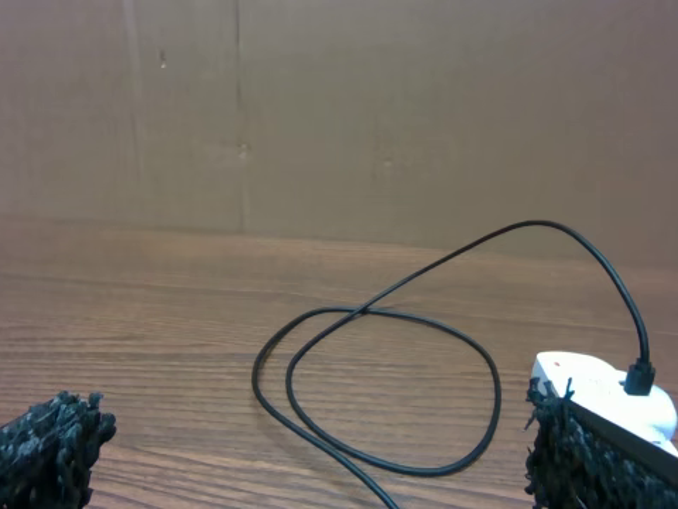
the socket at pixel <608, 389> camera range: 11 inches
side shift to align with the socket at pixel <608, 389>: 7 inches right
